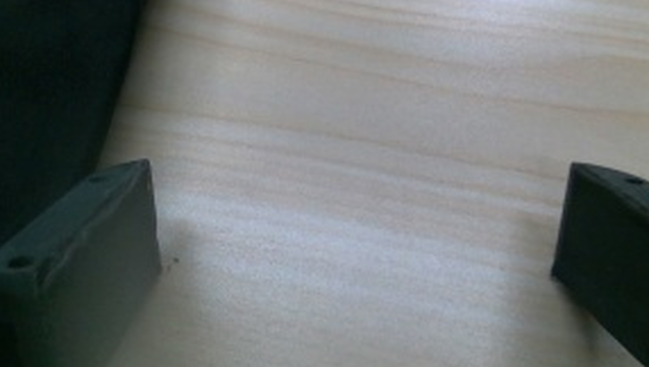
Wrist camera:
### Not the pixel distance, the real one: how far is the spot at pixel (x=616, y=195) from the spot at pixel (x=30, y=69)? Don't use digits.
Fourteen centimetres

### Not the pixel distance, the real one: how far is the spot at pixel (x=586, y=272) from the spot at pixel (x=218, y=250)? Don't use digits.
Eight centimetres

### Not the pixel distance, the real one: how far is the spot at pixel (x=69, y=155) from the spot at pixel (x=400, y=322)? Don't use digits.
Nine centimetres

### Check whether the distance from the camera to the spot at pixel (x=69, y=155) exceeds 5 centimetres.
Yes

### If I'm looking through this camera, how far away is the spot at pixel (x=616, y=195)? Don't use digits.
Eight centimetres

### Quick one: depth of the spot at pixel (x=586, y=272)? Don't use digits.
Nine centimetres

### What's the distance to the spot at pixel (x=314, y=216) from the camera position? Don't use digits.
Thirteen centimetres

